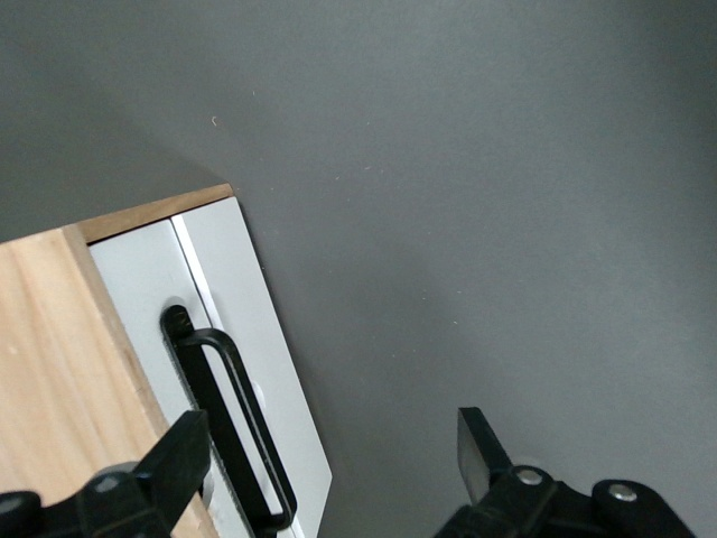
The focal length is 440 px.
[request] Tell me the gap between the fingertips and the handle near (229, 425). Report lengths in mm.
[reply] 166 mm
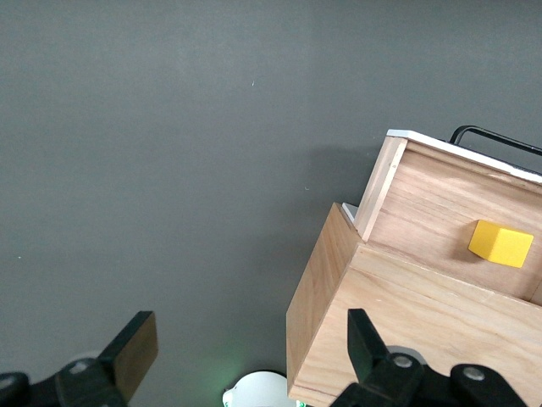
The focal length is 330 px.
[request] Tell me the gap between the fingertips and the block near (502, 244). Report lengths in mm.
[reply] 429 mm
